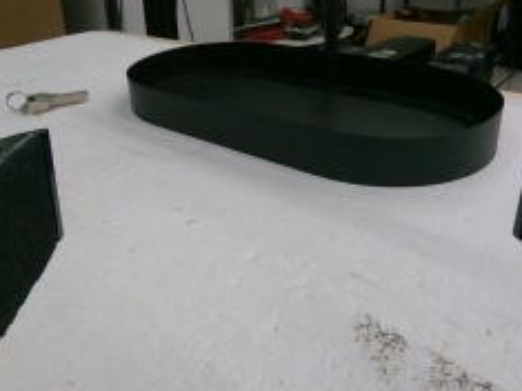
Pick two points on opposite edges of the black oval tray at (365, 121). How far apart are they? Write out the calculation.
True span ≈ 25.2 cm
Edges: (130, 87), (497, 139)
Apparent span = √((497 - 130)² + (139 - 87)²) = 371 px
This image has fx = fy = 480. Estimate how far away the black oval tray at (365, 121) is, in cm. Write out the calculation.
Distance from the camera = focal length · true span / apparent span = 480 · 25.2 / 371 = 32.6 cm
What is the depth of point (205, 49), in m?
0.48
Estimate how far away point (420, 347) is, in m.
0.17
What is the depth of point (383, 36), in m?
2.62
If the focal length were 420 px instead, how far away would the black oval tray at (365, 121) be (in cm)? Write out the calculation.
Distance from the camera = focal length · true span / apparent span = 420 · 25.2 / 371 = 28.5 cm
